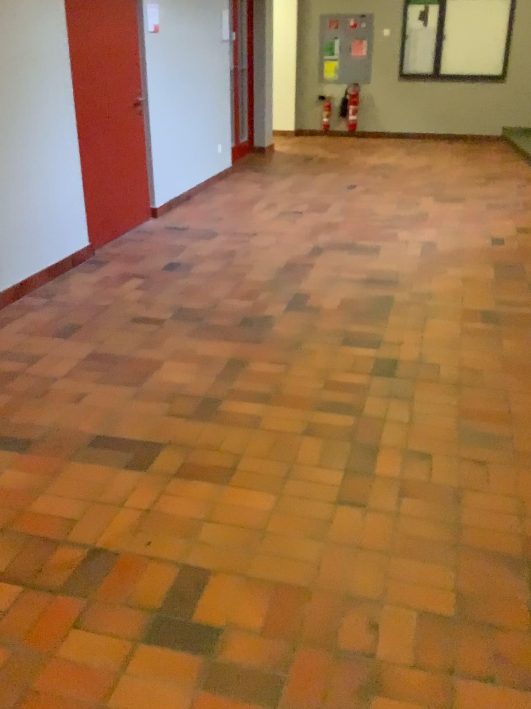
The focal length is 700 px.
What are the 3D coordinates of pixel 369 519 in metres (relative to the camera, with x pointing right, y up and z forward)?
(0.35, -0.55, 2.37)

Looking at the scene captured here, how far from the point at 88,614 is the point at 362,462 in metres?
1.14

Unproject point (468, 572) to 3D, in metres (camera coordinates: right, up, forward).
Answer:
(0.61, -0.65, 2.14)

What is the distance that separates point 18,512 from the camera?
2.40 meters

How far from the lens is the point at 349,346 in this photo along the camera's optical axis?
3.62m

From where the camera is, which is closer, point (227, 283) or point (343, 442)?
point (343, 442)

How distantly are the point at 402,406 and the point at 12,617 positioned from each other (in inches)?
69.3

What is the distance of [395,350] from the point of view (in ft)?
11.8

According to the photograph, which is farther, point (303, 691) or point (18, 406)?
point (18, 406)

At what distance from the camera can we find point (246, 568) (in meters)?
2.16

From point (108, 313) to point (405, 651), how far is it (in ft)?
8.95

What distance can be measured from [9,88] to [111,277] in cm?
129

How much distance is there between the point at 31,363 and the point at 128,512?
135 centimetres

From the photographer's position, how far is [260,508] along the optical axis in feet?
7.96

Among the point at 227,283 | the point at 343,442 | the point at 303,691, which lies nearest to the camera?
the point at 303,691

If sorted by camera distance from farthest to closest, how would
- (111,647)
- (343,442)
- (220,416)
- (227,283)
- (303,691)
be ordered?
(227,283), (220,416), (343,442), (111,647), (303,691)

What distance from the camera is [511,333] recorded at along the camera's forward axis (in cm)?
379

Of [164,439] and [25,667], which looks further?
[164,439]

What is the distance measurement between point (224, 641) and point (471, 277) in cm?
334

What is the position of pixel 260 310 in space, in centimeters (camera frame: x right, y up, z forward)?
(-3, 26, 409)

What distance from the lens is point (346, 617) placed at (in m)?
1.98

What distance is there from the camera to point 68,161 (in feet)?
15.2

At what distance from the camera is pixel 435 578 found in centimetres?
211
